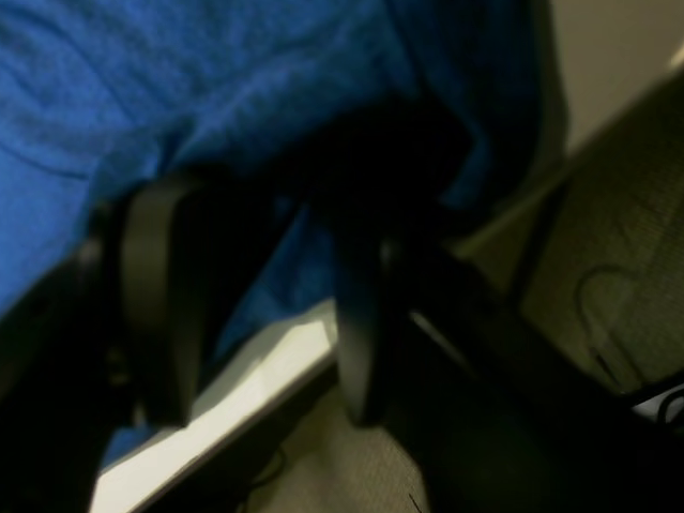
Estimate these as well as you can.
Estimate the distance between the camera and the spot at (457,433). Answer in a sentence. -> It's about 3.0 inches away.
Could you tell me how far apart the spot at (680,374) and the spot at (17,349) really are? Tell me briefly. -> Roughly 32.8 inches.
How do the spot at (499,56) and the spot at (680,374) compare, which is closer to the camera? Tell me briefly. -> Closer: the spot at (499,56)
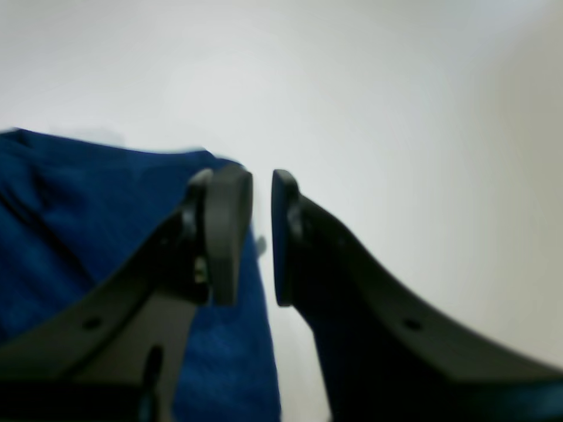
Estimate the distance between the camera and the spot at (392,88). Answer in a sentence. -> It's about 8.9 inches away.
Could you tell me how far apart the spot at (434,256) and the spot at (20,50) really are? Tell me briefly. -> Roughly 11.7 inches.
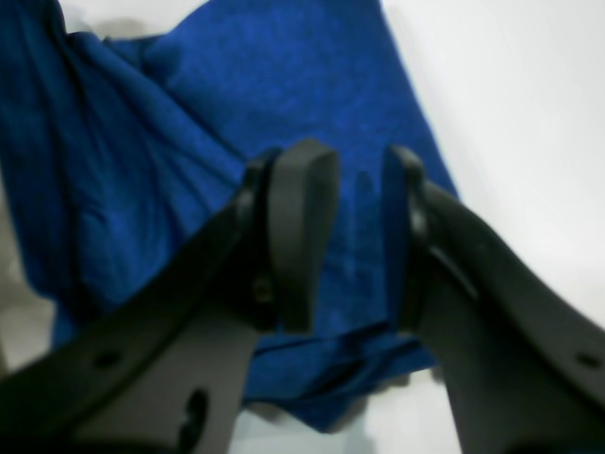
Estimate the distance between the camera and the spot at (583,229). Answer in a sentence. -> It's about 6.8 inches away.
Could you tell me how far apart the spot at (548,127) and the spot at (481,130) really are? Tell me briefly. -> Roughly 1.1 inches.
